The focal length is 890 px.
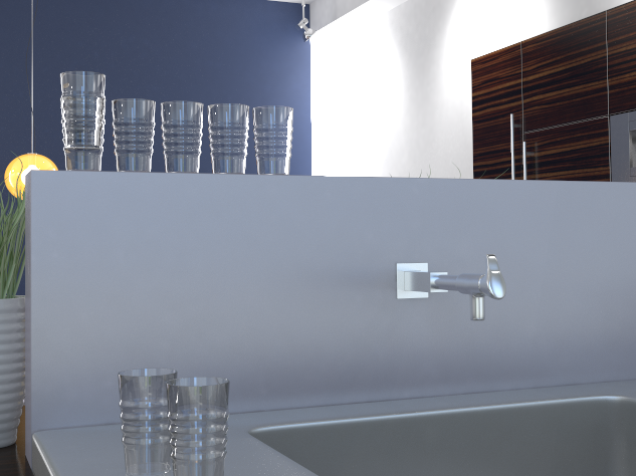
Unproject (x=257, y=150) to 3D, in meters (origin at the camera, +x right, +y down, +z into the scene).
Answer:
(-0.10, -0.15, 1.53)

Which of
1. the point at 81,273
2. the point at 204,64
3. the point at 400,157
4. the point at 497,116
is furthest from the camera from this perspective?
the point at 204,64

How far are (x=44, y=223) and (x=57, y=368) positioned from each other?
0.22 metres

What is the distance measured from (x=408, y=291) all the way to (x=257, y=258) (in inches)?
11.3

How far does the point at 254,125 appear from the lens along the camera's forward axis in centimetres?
153

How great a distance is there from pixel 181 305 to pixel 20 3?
675 centimetres

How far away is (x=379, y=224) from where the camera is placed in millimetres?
1563

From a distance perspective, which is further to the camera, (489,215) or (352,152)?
(352,152)

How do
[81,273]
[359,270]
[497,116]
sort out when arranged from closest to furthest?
[81,273]
[359,270]
[497,116]

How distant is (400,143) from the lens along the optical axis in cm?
743

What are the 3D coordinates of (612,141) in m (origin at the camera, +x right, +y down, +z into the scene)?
(1.65, -0.54, 4.99)

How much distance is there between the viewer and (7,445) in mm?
1479

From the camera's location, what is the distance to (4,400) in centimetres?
145

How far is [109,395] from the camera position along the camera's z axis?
138 centimetres

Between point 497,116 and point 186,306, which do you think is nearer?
point 186,306

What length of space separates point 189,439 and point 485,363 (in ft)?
2.66

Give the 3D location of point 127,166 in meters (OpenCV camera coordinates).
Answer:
(-0.31, -0.12, 1.42)

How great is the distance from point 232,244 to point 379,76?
21.3ft

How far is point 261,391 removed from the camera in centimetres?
147

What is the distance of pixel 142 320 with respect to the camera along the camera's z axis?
4.59ft

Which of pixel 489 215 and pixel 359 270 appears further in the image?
pixel 489 215

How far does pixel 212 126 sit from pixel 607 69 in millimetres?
4046

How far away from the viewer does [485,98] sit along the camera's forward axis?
6.15m
